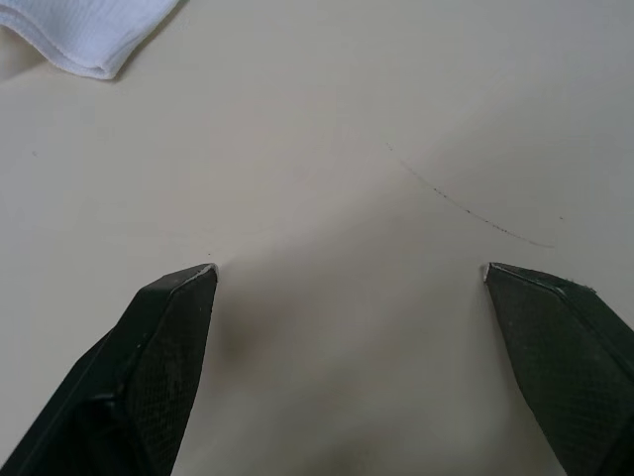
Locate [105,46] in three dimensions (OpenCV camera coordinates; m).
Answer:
(-0.080, -0.073, 0.149)

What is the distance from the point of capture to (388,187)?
11.5 centimetres

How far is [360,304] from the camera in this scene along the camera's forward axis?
0.103 m

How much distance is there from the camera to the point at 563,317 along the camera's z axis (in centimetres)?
6.9

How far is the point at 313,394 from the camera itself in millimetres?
94

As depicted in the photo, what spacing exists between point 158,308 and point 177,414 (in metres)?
0.020

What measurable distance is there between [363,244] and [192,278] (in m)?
0.047

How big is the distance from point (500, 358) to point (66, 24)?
190mm

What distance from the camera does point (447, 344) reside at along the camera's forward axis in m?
0.097

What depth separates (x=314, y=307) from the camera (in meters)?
0.103

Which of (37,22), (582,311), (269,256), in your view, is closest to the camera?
(582,311)

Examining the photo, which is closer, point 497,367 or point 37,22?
point 497,367

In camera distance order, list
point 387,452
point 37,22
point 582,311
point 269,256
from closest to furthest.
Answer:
point 582,311 < point 387,452 < point 269,256 < point 37,22

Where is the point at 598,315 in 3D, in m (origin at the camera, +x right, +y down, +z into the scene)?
(0.048, 0.013, 0.065)

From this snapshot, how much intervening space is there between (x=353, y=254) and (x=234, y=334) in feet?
0.124

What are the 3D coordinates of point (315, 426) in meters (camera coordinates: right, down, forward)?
(0.000, 0.044, 0.091)

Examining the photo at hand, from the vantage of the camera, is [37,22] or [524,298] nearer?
[524,298]

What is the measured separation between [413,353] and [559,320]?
36 millimetres

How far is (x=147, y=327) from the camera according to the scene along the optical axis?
0.065 m

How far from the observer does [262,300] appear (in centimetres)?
10.5

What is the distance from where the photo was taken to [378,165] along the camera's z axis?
11.8cm
